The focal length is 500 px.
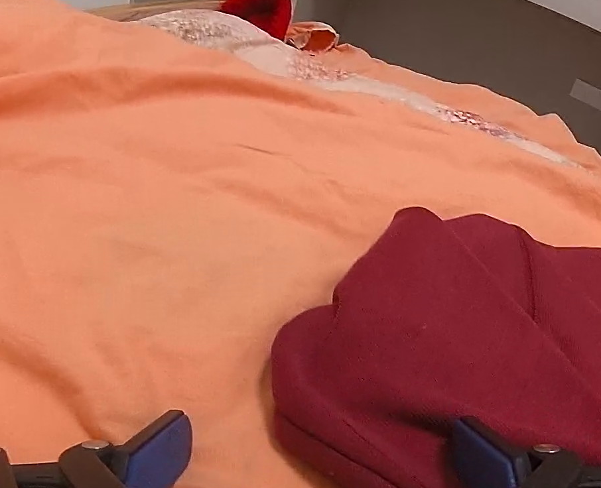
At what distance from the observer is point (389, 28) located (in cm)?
206.0

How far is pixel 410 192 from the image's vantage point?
324 mm

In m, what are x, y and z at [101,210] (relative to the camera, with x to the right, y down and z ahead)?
(-0.101, -0.019, 0.238)

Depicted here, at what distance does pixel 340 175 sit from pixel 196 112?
0.123 m

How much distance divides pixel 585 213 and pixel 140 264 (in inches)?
14.55

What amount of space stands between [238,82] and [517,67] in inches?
75.23

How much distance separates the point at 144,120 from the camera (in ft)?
1.114

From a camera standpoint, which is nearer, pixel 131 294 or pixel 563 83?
pixel 131 294

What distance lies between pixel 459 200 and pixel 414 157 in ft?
0.181

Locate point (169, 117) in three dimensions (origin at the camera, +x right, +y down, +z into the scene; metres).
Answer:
(-0.096, -0.094, 0.347)

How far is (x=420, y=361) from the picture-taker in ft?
0.584

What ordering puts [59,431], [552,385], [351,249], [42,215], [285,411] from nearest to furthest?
1. [59,431]
2. [285,411]
3. [552,385]
4. [42,215]
5. [351,249]

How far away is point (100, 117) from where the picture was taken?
335mm

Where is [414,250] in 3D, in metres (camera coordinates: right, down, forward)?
(0.056, 0.003, 0.241)

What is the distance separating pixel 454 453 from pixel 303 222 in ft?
0.527

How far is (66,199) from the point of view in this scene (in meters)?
0.239

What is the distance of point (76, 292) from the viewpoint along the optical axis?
0.181 metres

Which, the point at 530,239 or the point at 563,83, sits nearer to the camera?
the point at 530,239

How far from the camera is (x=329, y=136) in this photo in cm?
36.2

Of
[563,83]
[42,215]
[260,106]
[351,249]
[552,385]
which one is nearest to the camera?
[552,385]

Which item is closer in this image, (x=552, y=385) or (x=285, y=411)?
(x=285, y=411)

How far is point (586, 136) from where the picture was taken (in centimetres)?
189.6

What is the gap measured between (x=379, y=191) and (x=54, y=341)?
223 millimetres
